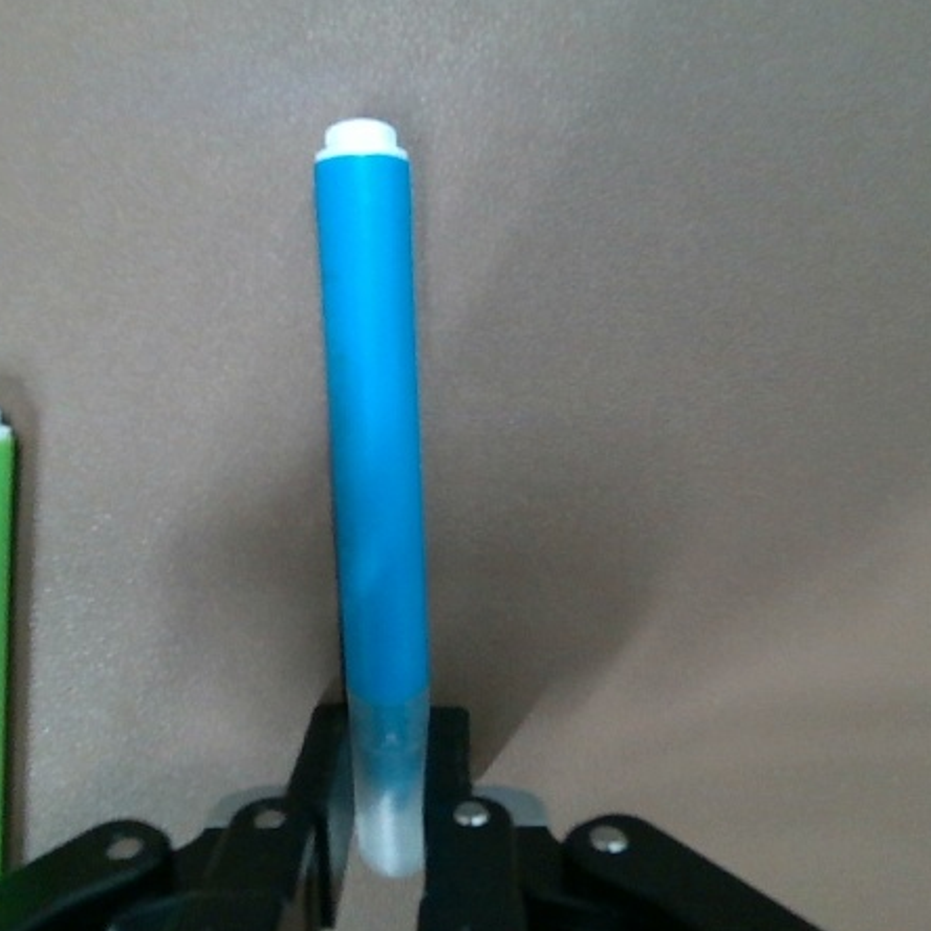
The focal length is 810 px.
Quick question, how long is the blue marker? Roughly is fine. 132 millimeters
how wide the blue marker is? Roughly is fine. 15 millimeters
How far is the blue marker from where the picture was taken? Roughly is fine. 132 millimeters
